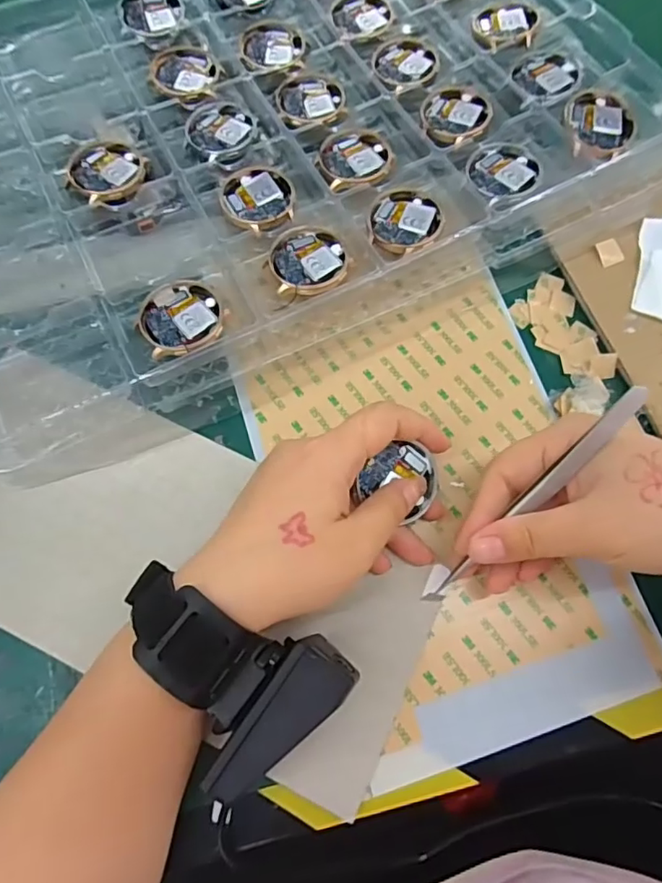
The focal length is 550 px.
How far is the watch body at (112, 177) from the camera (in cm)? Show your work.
Edge pixels: (65, 171), (148, 171)
Real size parallel to the image plane ≈ 5.0 cm
Apparent size = 148 - 65 = 83 px
Depth = focal length · real size / apparent size = 550 · 5.0 / 83 = 33.1 cm
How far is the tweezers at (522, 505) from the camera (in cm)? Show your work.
Edge pixels: (427, 599), (647, 390)
Real size parallel to the image plane ≈ 14.0 cm
Apparent size = √((647 - 427)² + (599 - 390)²) = 303 px
Depth = focal length · real size / apparent size = 550 · 14.0 / 303 = 25.4 cm
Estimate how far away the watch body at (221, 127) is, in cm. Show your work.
Edge pixels: (185, 131), (258, 131)
Real size parallel to the image plane ≈ 4.6 cm
Apparent size = 258 - 185 = 73 px
Depth = focal length · real size / apparent size = 550 · 4.6 / 73 = 34.7 cm
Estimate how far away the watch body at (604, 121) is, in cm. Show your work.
Edge pixels: (564, 122), (634, 122)
Real size parallel to the image plane ≈ 4.3 cm
Apparent size = 634 - 564 = 70 px
Depth = focal length · real size / apparent size = 550 · 4.3 / 70 = 33.8 cm
